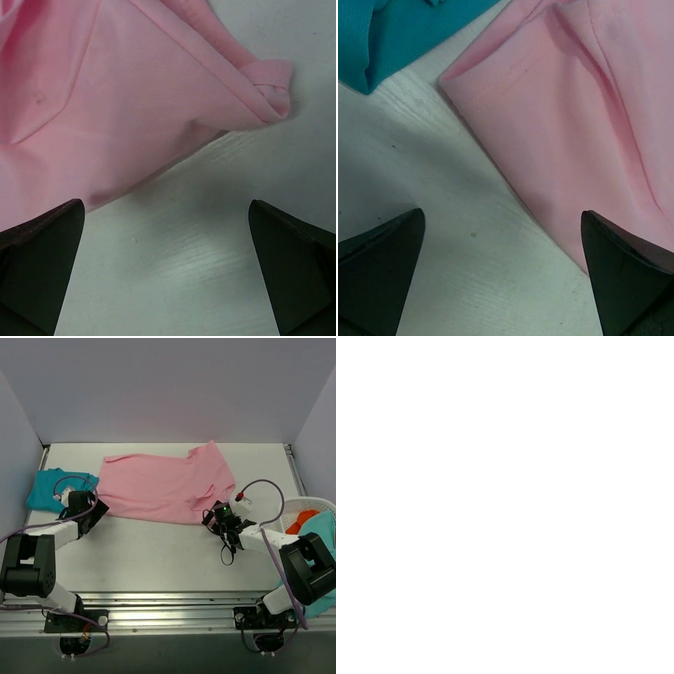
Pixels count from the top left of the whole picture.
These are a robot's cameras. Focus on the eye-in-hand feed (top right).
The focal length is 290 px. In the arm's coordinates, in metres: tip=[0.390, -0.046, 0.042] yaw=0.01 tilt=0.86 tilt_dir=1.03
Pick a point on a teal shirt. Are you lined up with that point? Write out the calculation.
Teal shirt: pixel (350, 29)
Where the gripper would land if lowered vertically: (481, 203)
Gap right in the image ≈ -0.062 m
Gap up in the image ≈ 0.079 m
Image right, in the arm's axes = (cos(yaw), sin(yaw)) = (cos(0.01), sin(0.01)) = (1.000, 0.010)
Image up, in the arm's axes = (-sin(yaw), cos(yaw)) = (-0.010, 1.000)
Move = gap right × image right + gap up × image up = -0.062 × (1.000, 0.010) + 0.079 × (-0.010, 1.000) = (-0.063, 0.078) m
New position = tip + move = (0.390, -0.046) + (-0.063, 0.078) = (0.327, 0.032) m
Length of the move = √((-0.063)² + 0.078²) = 0.100 m
Lined up (within 0.02 m)? 0.100 ≥ 0.02, so no
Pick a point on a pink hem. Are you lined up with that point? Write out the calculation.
Pink hem: pixel (632, 111)
Where the gripper would land if lowered vertically: (481, 203)
Gap right in the image ≈ 0.120 m
Gap up in the image ≈ 0.056 m
Image right, in the arm's axes = (cos(yaw), sin(yaw)) = (cos(0.01), sin(0.01)) = (1.000, 0.010)
Image up, in the arm's axes = (-sin(yaw), cos(yaw)) = (-0.010, 1.000)
Move = gap right × image right + gap up × image up = 0.120 × (1.000, 0.010) + 0.056 × (-0.010, 1.000) = (0.119, 0.057) m
New position = tip + move = (0.390, -0.046) + (0.119, 0.057) = (0.509, 0.011) m
Length of the move = √(0.119² + 0.057²) = 0.132 m
Lined up (within 0.02 m)? 0.132 ≥ 0.02, so no
